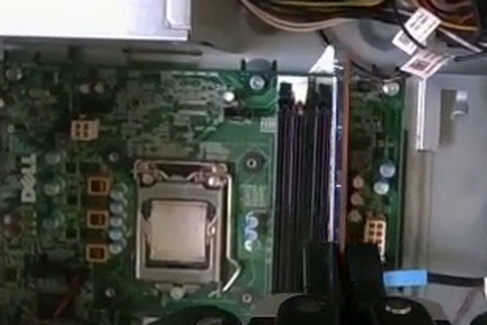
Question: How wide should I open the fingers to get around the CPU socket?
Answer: The estimated width of the CPU socket is 4.8 cm.

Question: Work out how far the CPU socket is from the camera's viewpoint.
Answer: In this image, the depth of the CPU socket is roughly 33.6 cm.

